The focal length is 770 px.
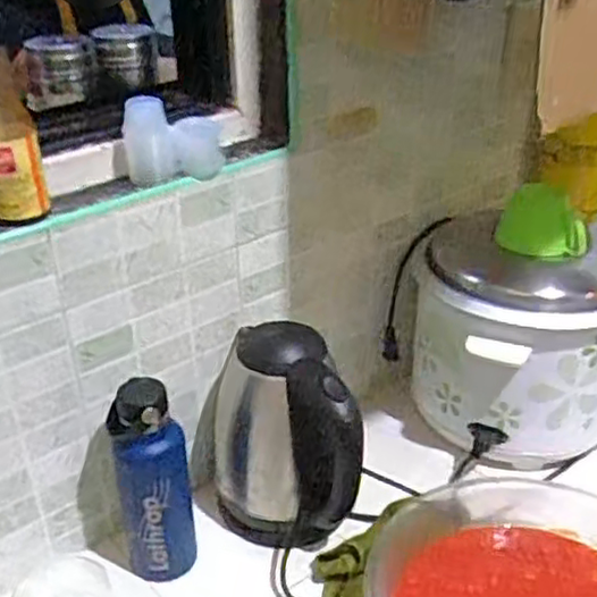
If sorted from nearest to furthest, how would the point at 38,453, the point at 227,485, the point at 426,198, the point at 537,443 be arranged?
the point at 38,453 → the point at 227,485 → the point at 537,443 → the point at 426,198

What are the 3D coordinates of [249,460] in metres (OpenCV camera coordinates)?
(-0.052, 0.170, 0.808)

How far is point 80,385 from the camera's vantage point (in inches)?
29.69

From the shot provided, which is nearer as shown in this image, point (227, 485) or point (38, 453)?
point (38, 453)

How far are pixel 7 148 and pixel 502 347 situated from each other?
1.748 ft

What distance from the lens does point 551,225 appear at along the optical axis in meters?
0.946

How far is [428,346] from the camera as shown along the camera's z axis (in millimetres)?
946

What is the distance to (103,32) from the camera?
79.0cm

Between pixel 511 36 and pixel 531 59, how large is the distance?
7.0cm

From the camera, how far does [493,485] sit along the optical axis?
79.2cm

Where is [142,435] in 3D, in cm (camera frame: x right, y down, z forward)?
(-14.6, 12.8, 71.3)

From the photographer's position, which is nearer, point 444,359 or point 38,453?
point 38,453

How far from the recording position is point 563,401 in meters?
0.891

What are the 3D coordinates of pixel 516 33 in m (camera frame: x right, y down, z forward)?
(0.214, -0.260, 0.777)

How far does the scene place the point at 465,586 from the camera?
0.722 m

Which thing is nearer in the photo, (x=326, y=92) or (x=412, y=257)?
(x=326, y=92)

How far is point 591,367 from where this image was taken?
2.854 ft

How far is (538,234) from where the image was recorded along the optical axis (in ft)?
3.098

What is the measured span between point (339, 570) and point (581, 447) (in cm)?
35.0

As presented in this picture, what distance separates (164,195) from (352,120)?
26.7 cm

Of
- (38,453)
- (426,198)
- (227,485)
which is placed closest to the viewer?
(38,453)

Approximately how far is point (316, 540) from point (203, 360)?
0.236 m

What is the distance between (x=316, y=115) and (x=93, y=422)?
1.353 ft
